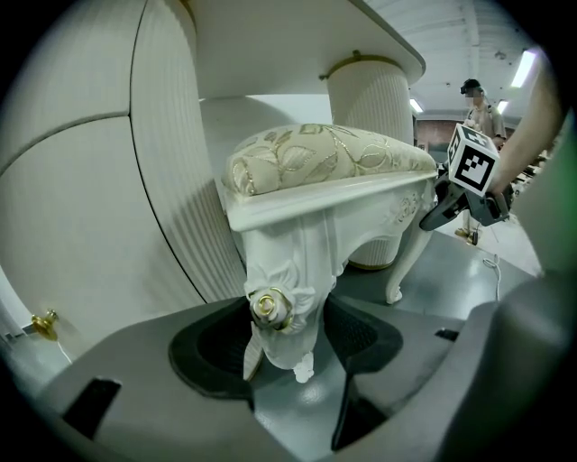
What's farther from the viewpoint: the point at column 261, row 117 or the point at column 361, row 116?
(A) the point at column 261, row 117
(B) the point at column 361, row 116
(A) the point at column 261, row 117
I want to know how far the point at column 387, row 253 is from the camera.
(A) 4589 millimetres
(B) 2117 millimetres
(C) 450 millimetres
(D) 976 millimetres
(C) 450 millimetres
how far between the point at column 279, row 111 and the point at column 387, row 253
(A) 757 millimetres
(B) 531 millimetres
(A) 757 millimetres
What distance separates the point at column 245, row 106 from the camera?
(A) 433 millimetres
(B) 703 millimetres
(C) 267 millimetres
(A) 433 millimetres
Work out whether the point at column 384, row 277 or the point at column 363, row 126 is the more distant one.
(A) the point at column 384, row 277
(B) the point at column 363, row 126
(A) the point at column 384, row 277
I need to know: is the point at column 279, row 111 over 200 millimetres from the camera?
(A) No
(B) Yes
(B) Yes
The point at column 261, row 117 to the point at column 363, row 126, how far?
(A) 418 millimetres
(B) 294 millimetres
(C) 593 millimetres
(A) 418 millimetres
